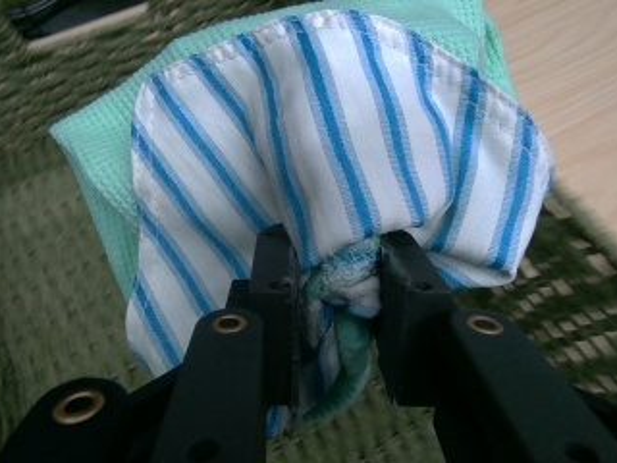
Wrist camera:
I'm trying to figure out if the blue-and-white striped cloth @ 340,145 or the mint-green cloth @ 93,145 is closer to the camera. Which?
The blue-and-white striped cloth.

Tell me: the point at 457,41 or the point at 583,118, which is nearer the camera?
The point at 457,41.

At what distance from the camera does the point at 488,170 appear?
Approx. 9.7 cm.

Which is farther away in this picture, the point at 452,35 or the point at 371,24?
The point at 452,35.

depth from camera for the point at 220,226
Approx. 10.7 cm.

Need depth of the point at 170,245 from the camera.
Approx. 10.8 cm.

